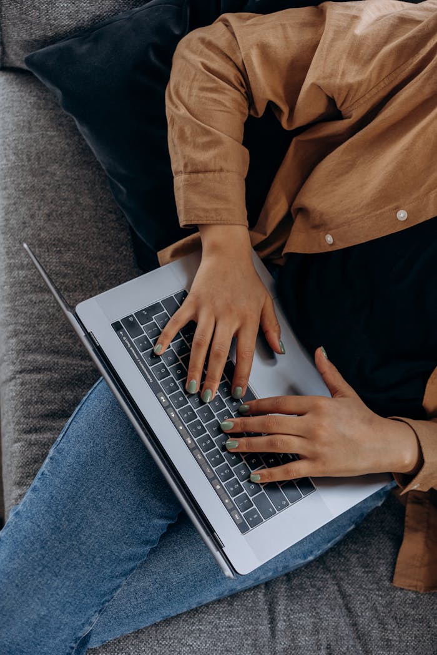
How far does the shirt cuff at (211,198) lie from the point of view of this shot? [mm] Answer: About 979mm
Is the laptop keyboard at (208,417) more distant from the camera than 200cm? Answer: No
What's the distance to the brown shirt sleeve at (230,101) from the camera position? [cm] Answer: About 96.9cm
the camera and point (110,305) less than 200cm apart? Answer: Yes
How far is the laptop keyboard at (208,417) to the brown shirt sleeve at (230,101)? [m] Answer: About 0.362m
